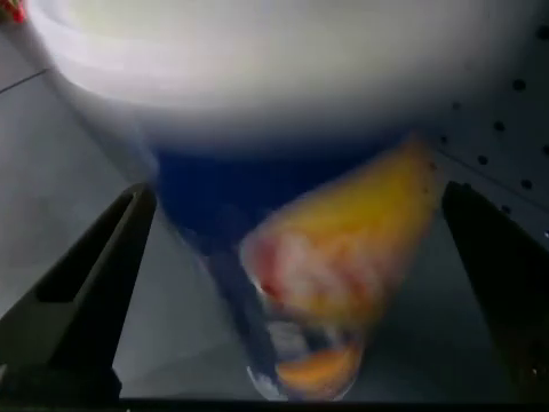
Tell me if point column 168, row 318 is nearer to the camera than 0.1 metres. Answer yes or no.
No

Give me the depth of point column 446, row 133. Answer in m. Just the number.
0.228

Order point column 74, row 184 and point column 460, row 90 by distance to the camera: which is closest?
point column 460, row 90

Is point column 415, row 341 more than 0.1 metres from where the picture was taken? Answer yes or no.
Yes

Find the depth of point column 480, row 395. Answer in m. Just the number.
0.189

Estimate the distance from the camera to point column 476, row 107. Answer in m. Just the number.
0.204

